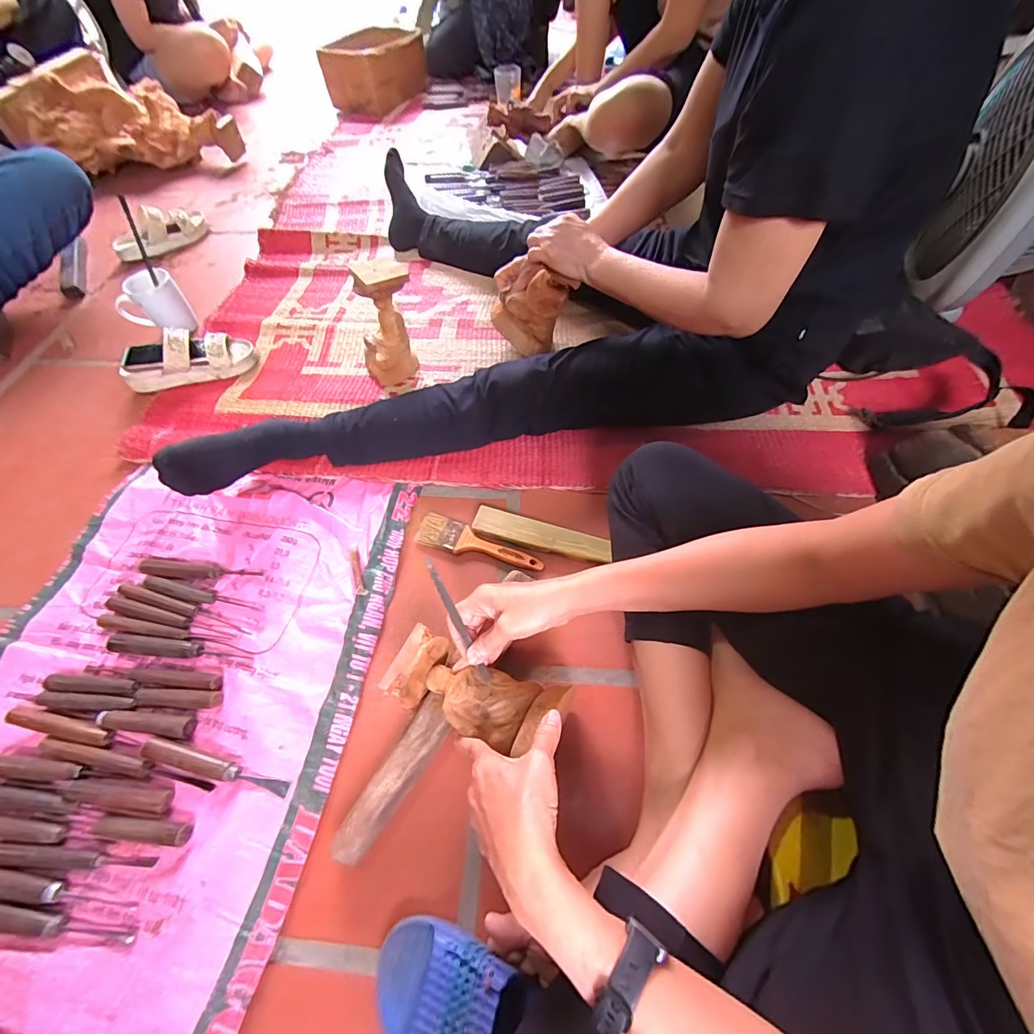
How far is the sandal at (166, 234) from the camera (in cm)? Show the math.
Opposite edges: (113, 240), (209, 228)
True size across the line of sight ≈ 24.3 cm
Size in pixels = √((209 − 113)² + (240 − 228)²) = 97 px
Focal length ≈ 430 px
Depth = focal length × true size ÷ size in pixels = 430 × 24.3 ÷ 97 = 107.7 cm
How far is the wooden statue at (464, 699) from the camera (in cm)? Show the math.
Opposite edges: (401, 647), (565, 714)
True size across the line of sight ≈ 18.0 cm
Size in pixels = √((565 − 401)² + (714 − 647)²) = 177 px
Depth = focal length × true size ÷ size in pixels = 430 × 18.0 ÷ 177 = 43.7 cm
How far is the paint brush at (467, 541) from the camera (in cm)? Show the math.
Opposite edges: (417, 530), (544, 564)
True size across the line of sight ≈ 18.2 cm
Size in pixels = √((544 − 417)² + (564 − 530)²) = 131 px
Depth = focal length × true size ÷ size in pixels = 430 × 18.2 ÷ 131 = 59.7 cm
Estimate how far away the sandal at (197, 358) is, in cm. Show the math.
Opposite edges: (119, 371), (254, 345)
True size across the line of sight ≈ 25.7 cm
Size in pixels = √((254 − 119)² + (371 − 345)²) = 137 px
Depth = focal length × true size ÷ size in pixels = 430 × 25.7 ÷ 137 = 80.7 cm
